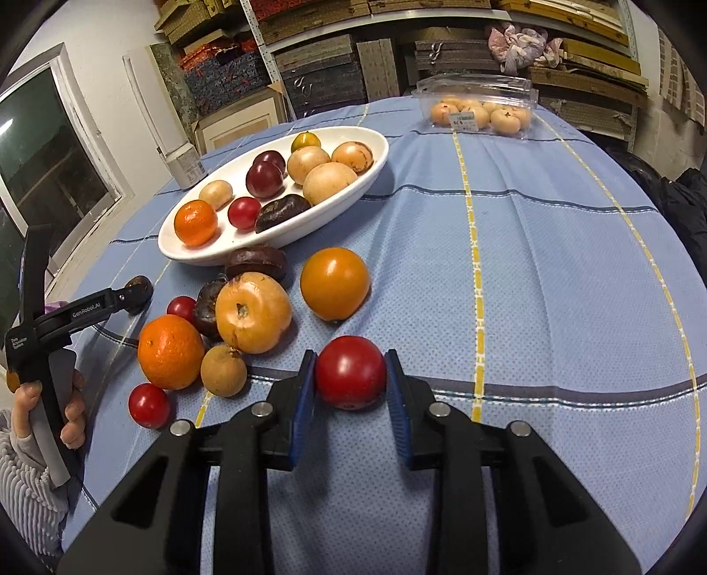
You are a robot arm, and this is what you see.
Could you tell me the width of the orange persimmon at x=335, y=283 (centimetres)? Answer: Around 3.7 cm, I'd say.
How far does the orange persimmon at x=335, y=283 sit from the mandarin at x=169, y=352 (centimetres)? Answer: Around 10.4 cm, point to point.
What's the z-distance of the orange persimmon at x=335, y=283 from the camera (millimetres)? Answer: I'd say 135 mm.
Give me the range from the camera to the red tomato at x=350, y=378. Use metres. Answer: Somewhere near 0.104 m.
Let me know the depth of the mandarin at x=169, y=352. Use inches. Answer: 5.0 in, roughly.
